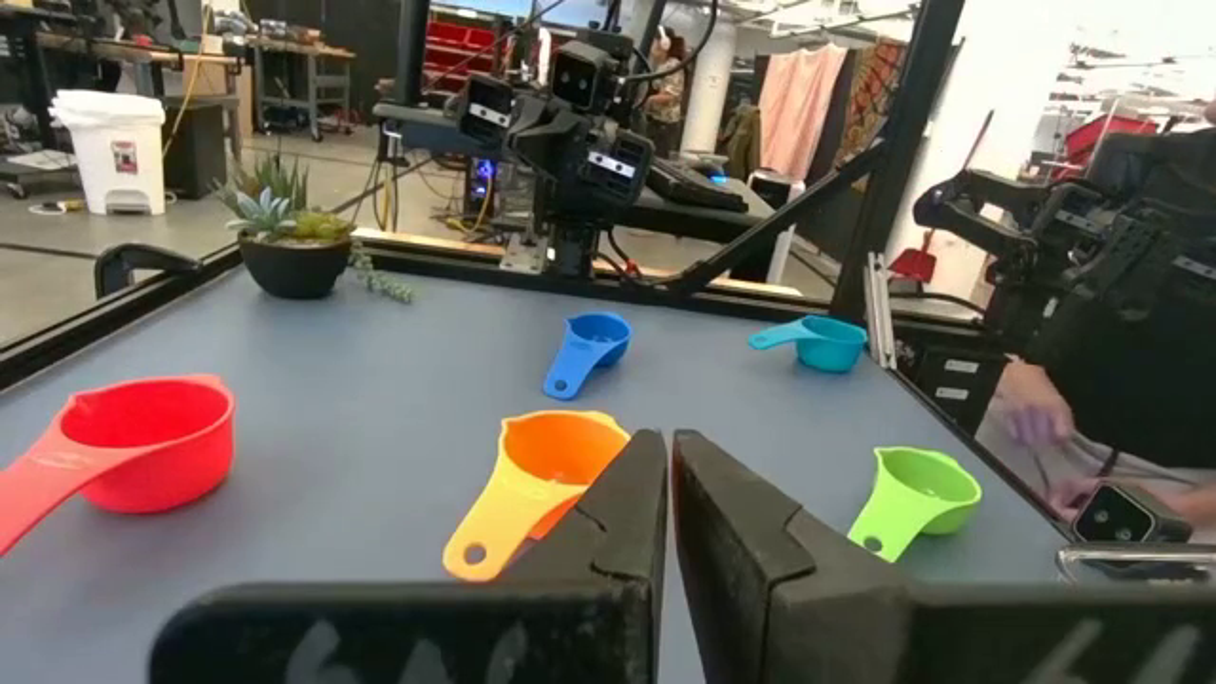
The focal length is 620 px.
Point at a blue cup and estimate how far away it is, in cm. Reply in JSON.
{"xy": [829, 339], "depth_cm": 62.6}
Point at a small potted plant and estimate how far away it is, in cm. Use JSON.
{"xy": [297, 244], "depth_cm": 57.0}
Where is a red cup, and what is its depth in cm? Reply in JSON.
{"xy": [158, 462], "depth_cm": 30.2}
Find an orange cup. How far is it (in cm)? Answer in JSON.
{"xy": [559, 445], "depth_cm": 38.0}
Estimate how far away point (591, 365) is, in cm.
52.6
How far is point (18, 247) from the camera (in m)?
2.822
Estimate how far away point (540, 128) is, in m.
0.527
